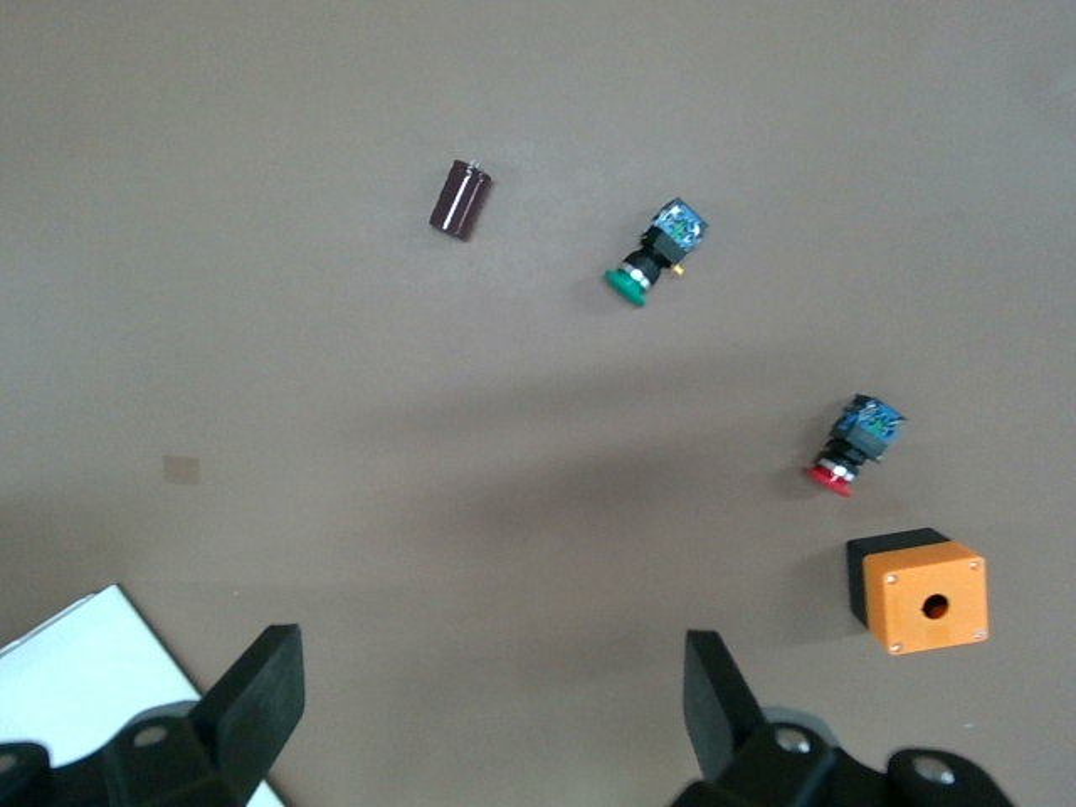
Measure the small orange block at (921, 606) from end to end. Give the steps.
Real size ≈ 9.3 cm
Edges: (910, 532), (928, 650)
Size in pixels = sqrt((928 - 910)^2 + (650 - 532)^2) = 119 px
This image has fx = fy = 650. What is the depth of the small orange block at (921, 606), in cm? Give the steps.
Depth = focal length * real size / size in pixels = 650 * 9.3 / 119 = 50.8 cm
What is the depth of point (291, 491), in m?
0.541
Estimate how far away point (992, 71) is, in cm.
48.1
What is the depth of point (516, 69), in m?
0.480
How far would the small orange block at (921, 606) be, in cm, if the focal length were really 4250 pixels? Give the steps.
Depth = focal length * real size / size in pixels = 4250 * 9.3 / 119 = 332.1 cm
